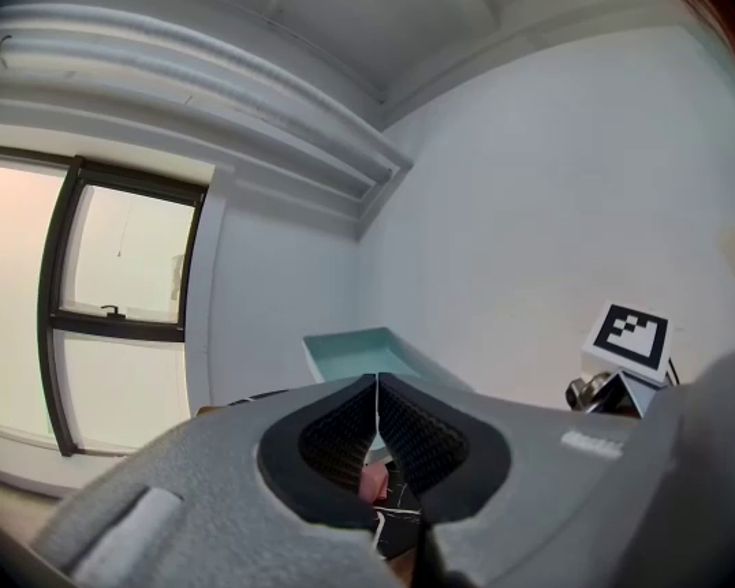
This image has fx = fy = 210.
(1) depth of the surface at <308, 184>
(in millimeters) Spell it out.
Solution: one thousand two hundred sixty-three millimetres
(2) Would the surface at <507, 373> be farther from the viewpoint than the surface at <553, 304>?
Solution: yes
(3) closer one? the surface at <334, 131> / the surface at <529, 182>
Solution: the surface at <529, 182>
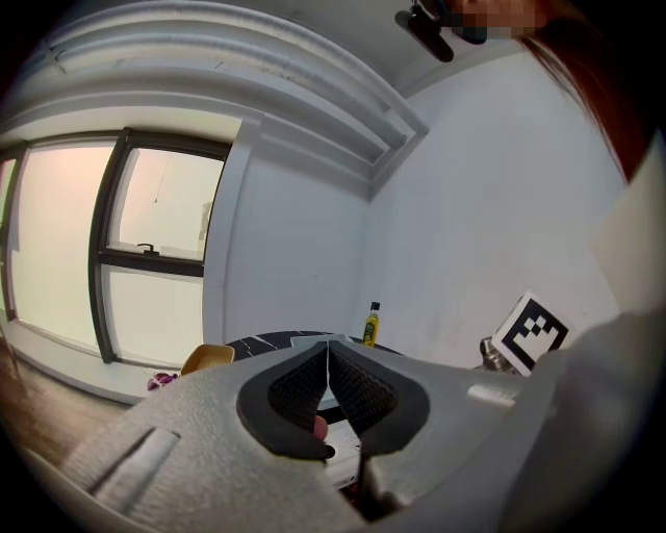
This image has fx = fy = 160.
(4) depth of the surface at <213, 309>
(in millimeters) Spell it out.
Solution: six hundred ninety-two millimetres
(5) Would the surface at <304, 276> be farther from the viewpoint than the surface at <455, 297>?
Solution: yes
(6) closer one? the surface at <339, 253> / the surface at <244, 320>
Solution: the surface at <244, 320>
